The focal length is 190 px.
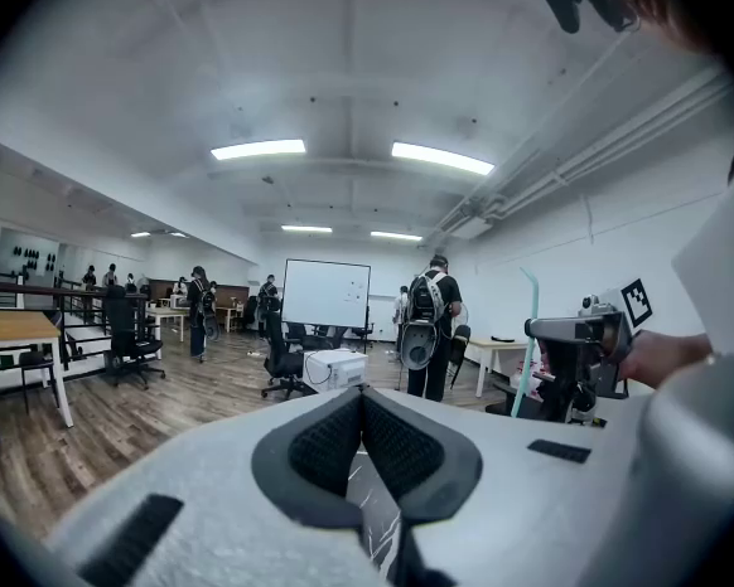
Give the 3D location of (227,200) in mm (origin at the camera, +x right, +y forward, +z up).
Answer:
(-3050, 3363, 2072)

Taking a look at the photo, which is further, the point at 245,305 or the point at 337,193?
the point at 245,305

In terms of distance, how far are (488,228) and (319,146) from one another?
3.510 m

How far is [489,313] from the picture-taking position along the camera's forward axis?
3.482 m

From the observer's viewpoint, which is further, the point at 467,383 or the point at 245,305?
the point at 245,305

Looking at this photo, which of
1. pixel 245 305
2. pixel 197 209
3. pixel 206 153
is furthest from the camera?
pixel 245 305

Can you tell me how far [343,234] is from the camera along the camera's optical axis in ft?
17.340

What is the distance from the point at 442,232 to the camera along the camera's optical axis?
4536 mm

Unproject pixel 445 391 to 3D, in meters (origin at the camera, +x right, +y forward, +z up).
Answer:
(1.141, 2.456, -1.398)

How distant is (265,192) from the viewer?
11.903ft

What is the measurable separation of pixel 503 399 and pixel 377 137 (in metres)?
4.186

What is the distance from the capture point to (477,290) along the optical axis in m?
3.965

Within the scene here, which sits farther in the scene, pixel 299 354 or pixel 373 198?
pixel 373 198

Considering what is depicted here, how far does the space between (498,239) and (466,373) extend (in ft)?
8.829

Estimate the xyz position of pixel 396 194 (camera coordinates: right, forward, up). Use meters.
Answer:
(0.634, 3.728, 2.081)

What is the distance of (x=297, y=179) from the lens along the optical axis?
332.5cm

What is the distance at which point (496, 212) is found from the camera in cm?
273.8

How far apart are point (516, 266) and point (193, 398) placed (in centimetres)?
496.1

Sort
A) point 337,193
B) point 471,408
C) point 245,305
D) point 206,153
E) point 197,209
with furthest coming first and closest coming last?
point 245,305 → point 337,193 → point 197,209 → point 206,153 → point 471,408

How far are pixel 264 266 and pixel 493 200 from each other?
5.851m

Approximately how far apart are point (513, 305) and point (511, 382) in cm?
147.6

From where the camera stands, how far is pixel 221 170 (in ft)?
8.799

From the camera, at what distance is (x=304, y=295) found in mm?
2564
